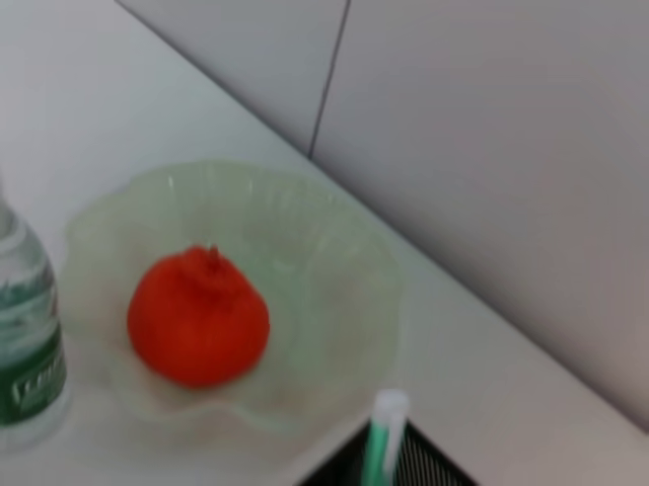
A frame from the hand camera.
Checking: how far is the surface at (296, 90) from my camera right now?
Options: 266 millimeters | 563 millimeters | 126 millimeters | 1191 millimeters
563 millimeters
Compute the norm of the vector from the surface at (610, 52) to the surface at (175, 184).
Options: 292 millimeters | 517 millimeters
292 millimeters
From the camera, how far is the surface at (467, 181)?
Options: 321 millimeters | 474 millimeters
474 millimeters
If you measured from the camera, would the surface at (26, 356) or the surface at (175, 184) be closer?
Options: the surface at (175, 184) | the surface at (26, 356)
the surface at (26, 356)
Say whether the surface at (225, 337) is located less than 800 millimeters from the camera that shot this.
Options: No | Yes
Yes
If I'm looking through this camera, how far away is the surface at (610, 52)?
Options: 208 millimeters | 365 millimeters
365 millimeters
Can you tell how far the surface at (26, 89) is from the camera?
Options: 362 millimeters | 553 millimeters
553 millimeters
